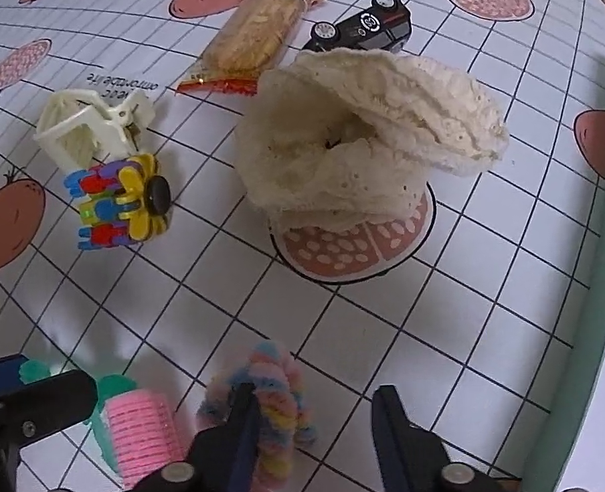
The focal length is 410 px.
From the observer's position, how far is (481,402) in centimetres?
13.7

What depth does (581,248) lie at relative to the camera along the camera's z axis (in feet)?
0.517

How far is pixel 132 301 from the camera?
0.168m

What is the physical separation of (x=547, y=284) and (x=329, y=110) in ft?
0.393

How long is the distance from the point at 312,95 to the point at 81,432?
0.579 ft

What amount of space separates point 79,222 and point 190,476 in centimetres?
16.2

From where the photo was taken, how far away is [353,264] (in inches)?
6.50

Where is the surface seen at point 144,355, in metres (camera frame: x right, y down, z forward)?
(-0.066, 0.044, 0.158)

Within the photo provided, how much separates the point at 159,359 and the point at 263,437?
7.2 cm

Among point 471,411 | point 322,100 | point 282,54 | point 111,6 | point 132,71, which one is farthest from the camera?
point 111,6

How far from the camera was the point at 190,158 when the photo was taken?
0.197 metres

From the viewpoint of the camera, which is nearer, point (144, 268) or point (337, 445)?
point (337, 445)

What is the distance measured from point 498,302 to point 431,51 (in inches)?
5.94

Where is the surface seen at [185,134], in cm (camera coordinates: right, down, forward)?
(-6.1, -5.9, 20.4)

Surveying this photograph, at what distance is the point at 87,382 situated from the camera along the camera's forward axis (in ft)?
0.418

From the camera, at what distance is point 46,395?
107 mm

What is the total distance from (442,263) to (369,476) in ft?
0.291

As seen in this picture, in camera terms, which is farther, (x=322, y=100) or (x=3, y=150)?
(x=3, y=150)

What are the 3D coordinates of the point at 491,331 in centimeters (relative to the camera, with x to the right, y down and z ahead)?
(7.5, 3.2, 14.8)

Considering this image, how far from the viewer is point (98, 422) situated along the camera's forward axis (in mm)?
125

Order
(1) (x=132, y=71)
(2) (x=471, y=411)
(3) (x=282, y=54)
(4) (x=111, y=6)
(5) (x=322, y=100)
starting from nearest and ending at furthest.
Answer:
(2) (x=471, y=411) < (5) (x=322, y=100) < (3) (x=282, y=54) < (1) (x=132, y=71) < (4) (x=111, y=6)

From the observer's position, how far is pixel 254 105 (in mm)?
180

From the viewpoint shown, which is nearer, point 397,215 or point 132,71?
point 397,215
